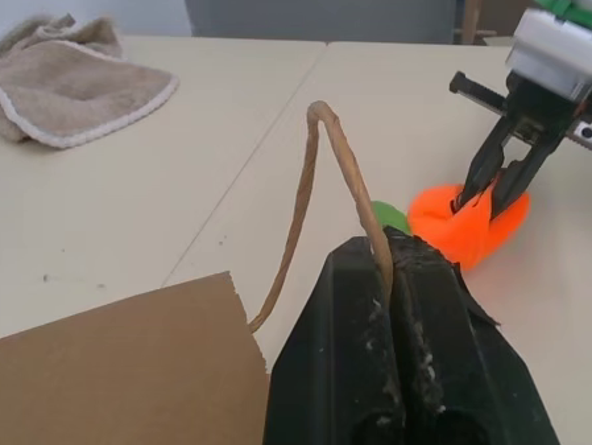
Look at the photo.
Looking at this photo, what's the depth of point (112, 122) in centimetres? No need to be exact. Write numbers in words.
Answer:
fifty-eight centimetres
Looking at this photo, what's the depth of point (230, 237) in centimetres? No need to be exact. Write numbers in words.
Answer:
forty-one centimetres
Looking at this photo, what's the depth of point (427, 362) in centimetres? No need to be exact. Write numbers in words.
Answer:
six centimetres
Looking at this photo, what's the depth of point (30, 106) in centimetres? No need to be exact. Write numbers in words.
Answer:
fifty-eight centimetres
Looking at this photo, what's the depth of point (42, 97) in centimetres? No need to be exact. Write numbers in words.
Answer:
sixty centimetres
Looking at this photo, what's the depth of point (214, 225) in centimetres? No need to be exact. Write numbers in words.
Answer:
forty-three centimetres
What's the distance from my viewpoint to point (13, 74) in centimetres? No need to be exact. Write numbers in words.
Answer:
sixty-two centimetres
What's the 3D distance point (30, 106) to point (112, 122) in centimetres? No need to be exact. Write numbers in words.
Answer:
nine centimetres
